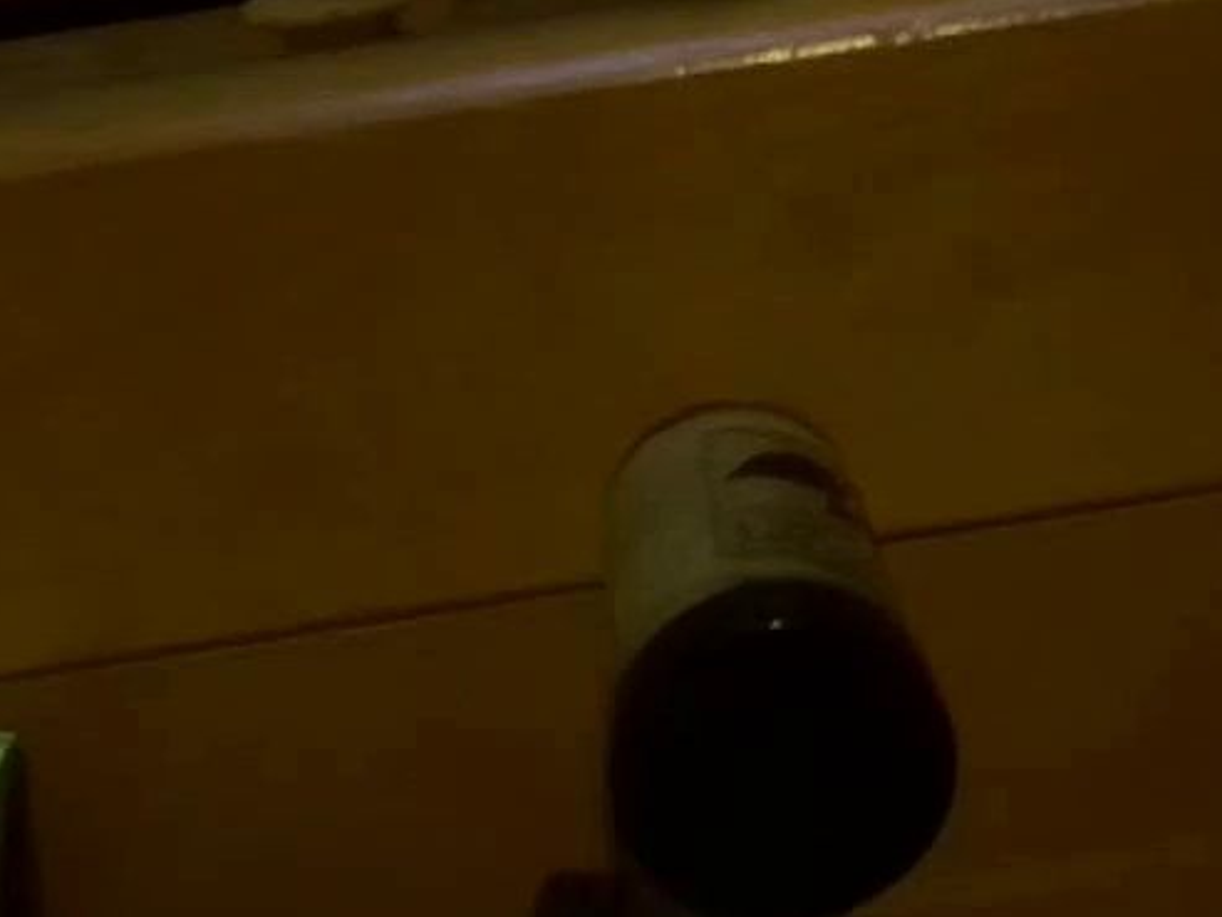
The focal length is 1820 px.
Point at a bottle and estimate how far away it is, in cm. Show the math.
Position in the image: (769, 667)
Edges: (615, 666), (928, 666)
Apparent size = 928 - 615 = 313 px
Actual size ≈ 4.1 cm
Depth = focal length * actual size / apparent size = 1820 * 4.1 / 313 = 23.8 cm
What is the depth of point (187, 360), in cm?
29.5
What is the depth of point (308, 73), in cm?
28.5
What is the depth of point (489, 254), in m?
0.291
